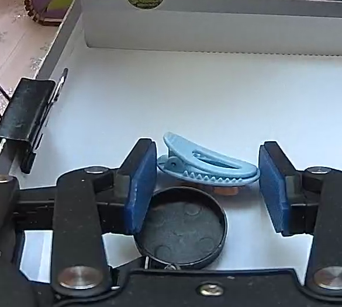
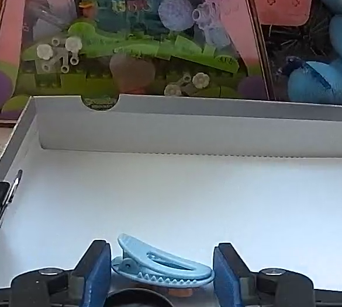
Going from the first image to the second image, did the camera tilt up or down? Up
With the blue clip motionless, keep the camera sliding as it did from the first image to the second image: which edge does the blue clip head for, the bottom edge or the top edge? The bottom edge
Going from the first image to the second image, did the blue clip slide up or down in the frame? Down
